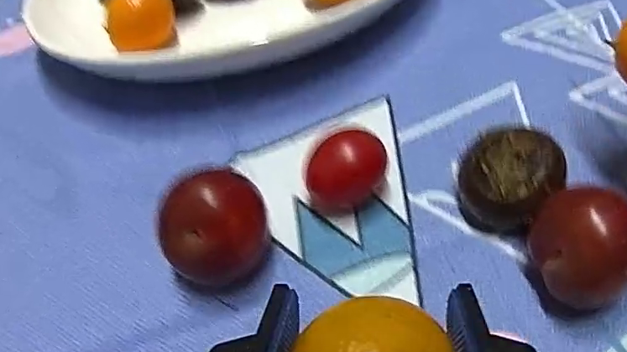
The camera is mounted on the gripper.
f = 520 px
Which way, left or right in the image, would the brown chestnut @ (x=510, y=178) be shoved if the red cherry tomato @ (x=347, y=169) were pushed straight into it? right
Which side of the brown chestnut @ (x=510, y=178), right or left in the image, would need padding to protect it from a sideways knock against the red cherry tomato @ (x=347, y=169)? left
